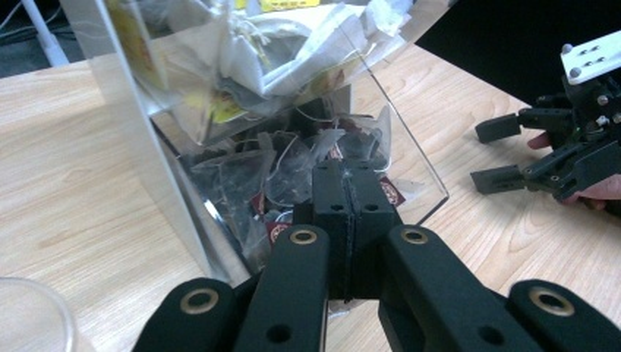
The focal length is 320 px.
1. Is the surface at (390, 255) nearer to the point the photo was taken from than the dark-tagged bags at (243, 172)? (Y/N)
Y
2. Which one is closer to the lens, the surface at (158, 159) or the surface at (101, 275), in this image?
The surface at (158, 159)
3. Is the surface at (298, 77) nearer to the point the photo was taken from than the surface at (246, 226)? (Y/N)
Y
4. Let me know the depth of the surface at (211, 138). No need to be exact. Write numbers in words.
Thirteen centimetres
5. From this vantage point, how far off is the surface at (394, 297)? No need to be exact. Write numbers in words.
Seven centimetres
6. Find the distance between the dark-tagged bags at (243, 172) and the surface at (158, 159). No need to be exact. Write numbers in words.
Four centimetres
